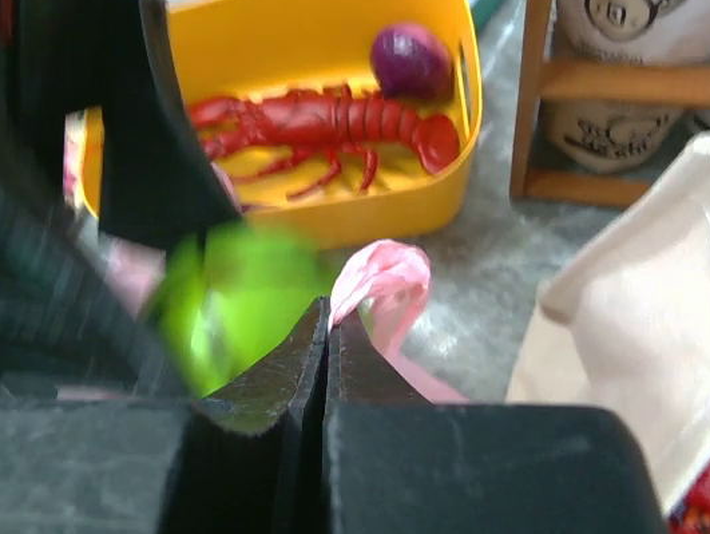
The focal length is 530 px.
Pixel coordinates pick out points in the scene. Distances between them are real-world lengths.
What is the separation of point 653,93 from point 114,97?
26.9cm

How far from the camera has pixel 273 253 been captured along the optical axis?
191 millimetres

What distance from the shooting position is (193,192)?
0.198 m

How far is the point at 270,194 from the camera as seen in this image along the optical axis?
0.481m

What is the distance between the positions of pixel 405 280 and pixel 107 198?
13.1 centimetres

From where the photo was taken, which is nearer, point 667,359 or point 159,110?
point 159,110

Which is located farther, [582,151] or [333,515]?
[582,151]

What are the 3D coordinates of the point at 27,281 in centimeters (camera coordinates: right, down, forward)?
(-8.3, 0.4, 13.1)

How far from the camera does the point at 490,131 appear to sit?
1.543ft

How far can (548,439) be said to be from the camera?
3.3 centimetres

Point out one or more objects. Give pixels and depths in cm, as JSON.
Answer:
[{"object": "yellow tub", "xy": [316, 10], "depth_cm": 44.5}, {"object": "purple vegetable", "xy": [412, 59], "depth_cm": 43.1}, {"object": "red lobster", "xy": [316, 130], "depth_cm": 43.3}]

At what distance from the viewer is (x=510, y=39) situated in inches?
19.47

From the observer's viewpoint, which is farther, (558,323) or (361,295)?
(558,323)

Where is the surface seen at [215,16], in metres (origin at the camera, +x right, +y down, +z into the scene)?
(-0.121, -0.217, 0.446)

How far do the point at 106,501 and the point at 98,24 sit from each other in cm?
18.7

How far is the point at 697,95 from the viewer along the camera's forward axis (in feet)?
0.901

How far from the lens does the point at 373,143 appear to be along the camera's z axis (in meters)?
0.439

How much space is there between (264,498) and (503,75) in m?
0.498
